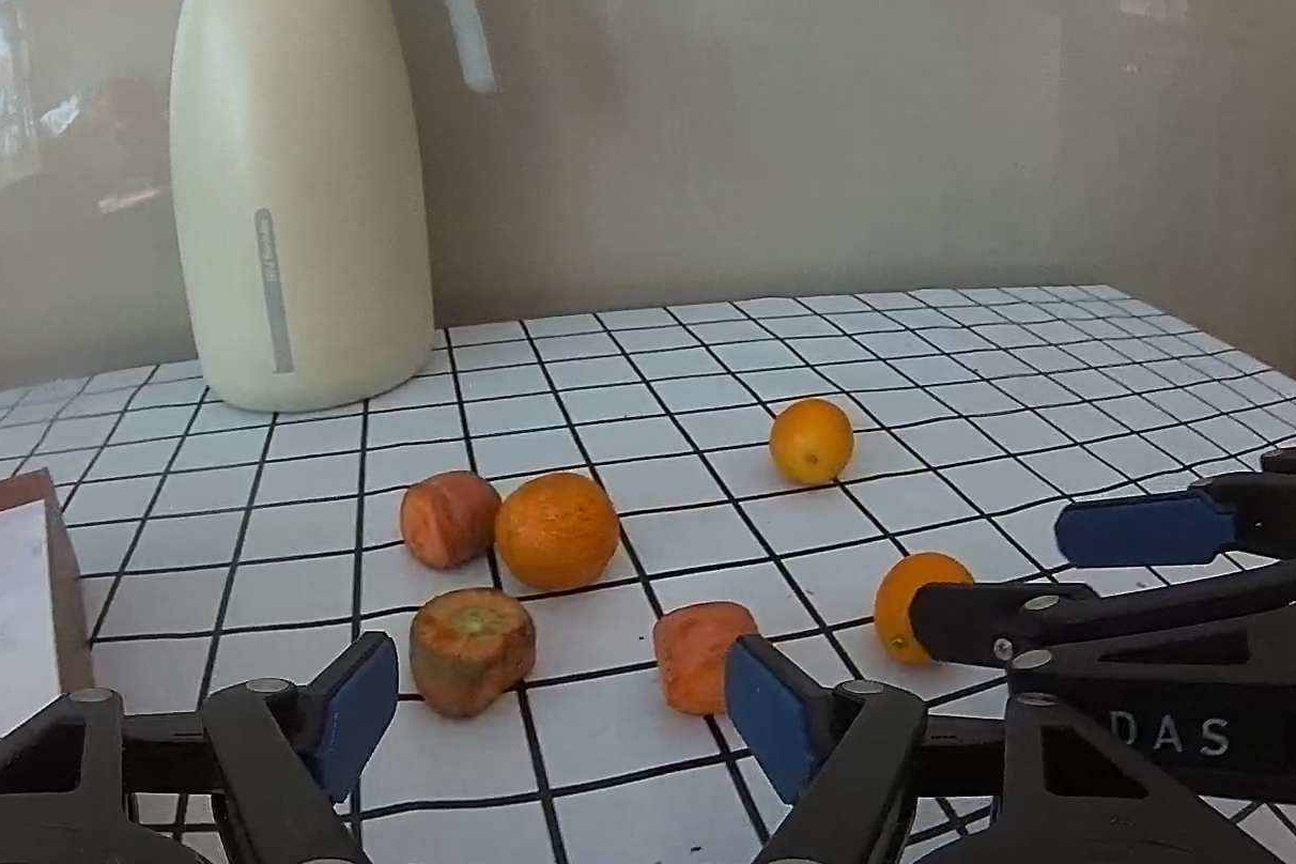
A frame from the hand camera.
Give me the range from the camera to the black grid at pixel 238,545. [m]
I'd say 0.284 metres.
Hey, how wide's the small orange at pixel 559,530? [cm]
Just about 3.8 centimetres.
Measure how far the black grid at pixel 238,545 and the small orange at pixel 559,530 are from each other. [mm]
Around 129 millimetres, point to point.
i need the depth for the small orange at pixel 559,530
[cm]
The small orange at pixel 559,530 sits about 24.2 centimetres away.
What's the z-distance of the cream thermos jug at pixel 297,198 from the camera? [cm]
The depth is 33.9 centimetres.
